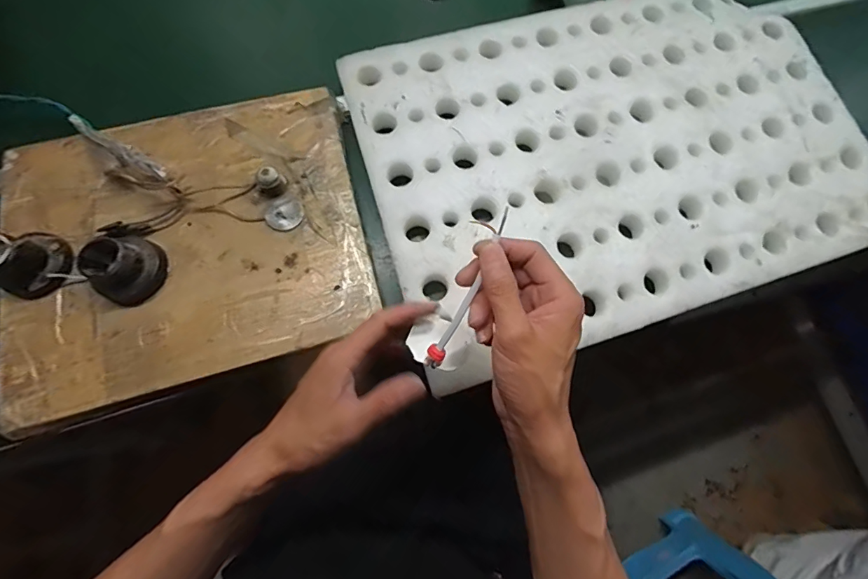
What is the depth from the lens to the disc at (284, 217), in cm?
46.1
